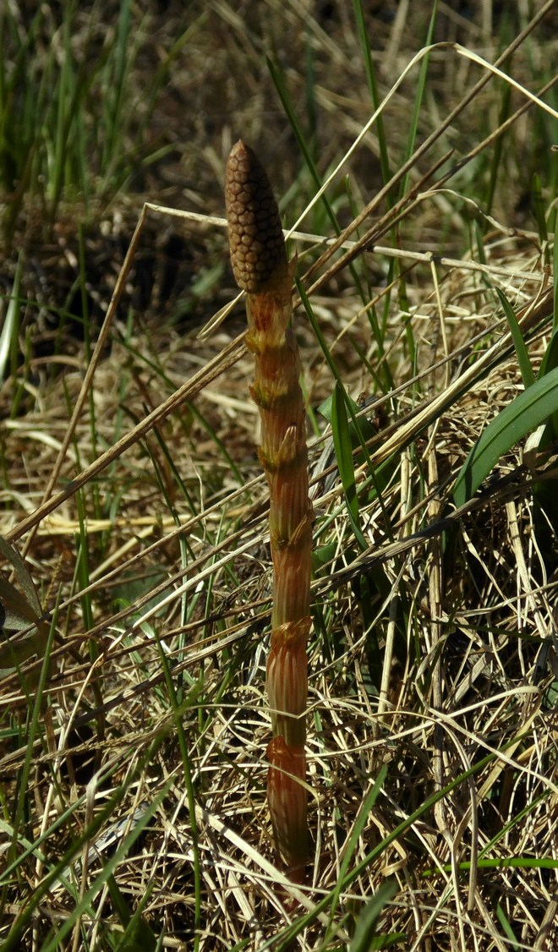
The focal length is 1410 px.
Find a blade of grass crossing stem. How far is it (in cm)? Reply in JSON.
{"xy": [347, 400], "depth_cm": 31.0}
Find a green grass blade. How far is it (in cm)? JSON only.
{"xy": [301, 139], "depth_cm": 34.2}
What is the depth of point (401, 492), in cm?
33.2
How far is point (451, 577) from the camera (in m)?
0.32
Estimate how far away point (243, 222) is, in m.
0.24
